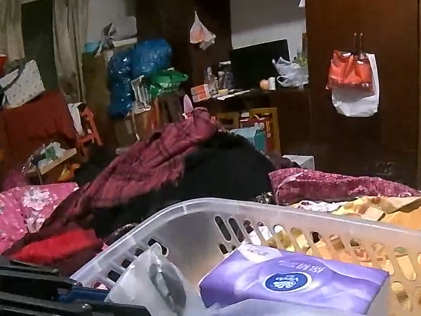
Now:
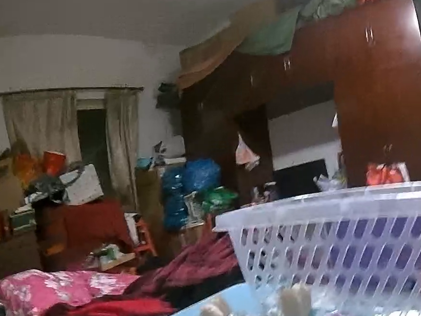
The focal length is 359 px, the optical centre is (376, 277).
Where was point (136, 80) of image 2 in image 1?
out of view
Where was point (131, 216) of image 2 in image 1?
[76, 106]
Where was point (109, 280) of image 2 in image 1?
[42, 194]
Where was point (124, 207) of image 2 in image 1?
[69, 97]
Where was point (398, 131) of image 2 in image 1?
[372, 20]
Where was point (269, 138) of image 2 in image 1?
[230, 14]
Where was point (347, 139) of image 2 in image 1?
[313, 24]
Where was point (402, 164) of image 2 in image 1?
[371, 55]
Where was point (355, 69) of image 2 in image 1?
out of view
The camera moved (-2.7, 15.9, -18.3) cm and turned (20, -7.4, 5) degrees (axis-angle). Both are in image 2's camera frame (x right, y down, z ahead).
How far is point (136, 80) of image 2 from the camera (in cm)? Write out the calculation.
Match in image 1: out of view, so can't triangulate
Depth: about 294.9 cm
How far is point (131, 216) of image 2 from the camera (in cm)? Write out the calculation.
Match in image 1: (76, 106)
Lens distortion: too large to triangulate
Depth: about 300.8 cm
